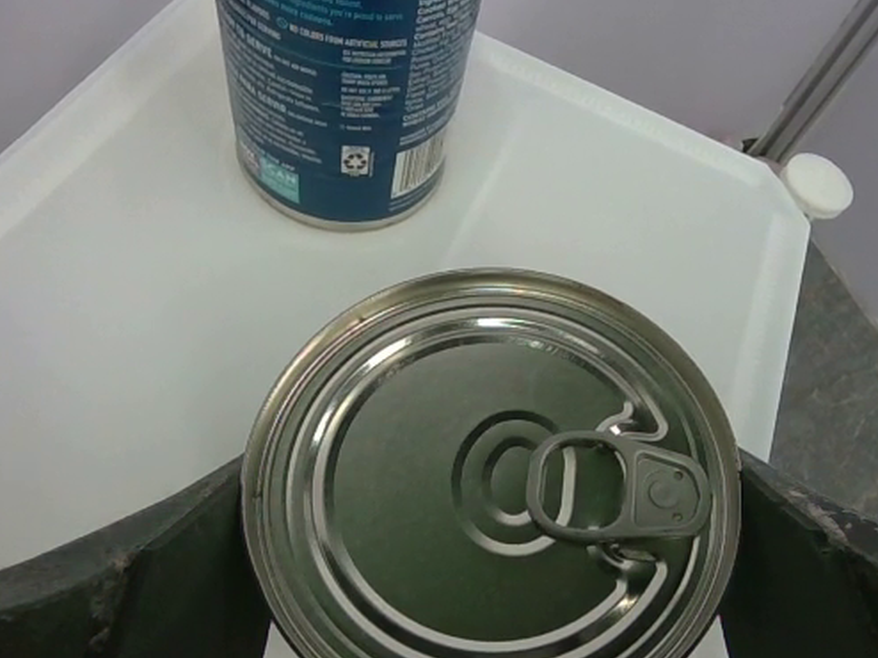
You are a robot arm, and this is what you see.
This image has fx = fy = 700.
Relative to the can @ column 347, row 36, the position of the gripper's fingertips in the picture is lower.
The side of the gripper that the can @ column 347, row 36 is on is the left.
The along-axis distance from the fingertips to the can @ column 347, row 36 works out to 11.4 centimeters.
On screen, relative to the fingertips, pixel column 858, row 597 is lower.
